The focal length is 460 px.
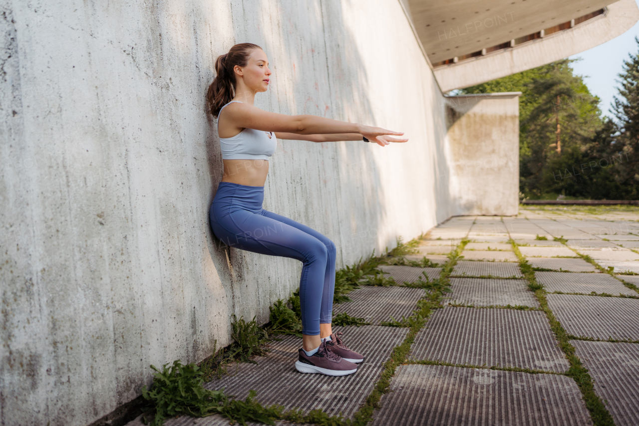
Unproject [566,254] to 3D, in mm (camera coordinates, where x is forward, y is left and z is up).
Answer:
(6410, -3455, -582)

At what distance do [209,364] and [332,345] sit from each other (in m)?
0.66

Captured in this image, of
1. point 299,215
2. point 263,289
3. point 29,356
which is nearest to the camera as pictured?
point 29,356

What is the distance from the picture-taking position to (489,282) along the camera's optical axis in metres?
4.63

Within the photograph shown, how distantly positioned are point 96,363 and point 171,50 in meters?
1.50

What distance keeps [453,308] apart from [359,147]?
2.56 m

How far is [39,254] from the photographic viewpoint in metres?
1.57

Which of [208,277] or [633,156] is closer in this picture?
[208,277]

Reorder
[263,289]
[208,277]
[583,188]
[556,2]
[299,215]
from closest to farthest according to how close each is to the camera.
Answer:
[208,277], [263,289], [299,215], [556,2], [583,188]

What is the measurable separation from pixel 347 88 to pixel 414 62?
5930 millimetres

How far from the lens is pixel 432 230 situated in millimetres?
10969

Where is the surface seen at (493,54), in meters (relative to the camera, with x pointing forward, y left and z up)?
(15.34, -5.83, 5.31)

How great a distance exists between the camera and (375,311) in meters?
3.67

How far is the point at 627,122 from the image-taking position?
28.2m

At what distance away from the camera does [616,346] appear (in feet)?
8.82

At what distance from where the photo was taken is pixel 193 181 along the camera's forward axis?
2.42m

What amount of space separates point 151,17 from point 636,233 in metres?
9.95

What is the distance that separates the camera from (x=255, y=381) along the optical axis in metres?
2.30

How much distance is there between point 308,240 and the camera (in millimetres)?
2432

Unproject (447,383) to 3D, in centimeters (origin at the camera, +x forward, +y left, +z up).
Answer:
(223, -62, -83)

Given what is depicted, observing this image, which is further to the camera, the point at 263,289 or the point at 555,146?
the point at 555,146

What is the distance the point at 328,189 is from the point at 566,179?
112ft

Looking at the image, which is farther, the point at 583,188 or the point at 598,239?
the point at 583,188
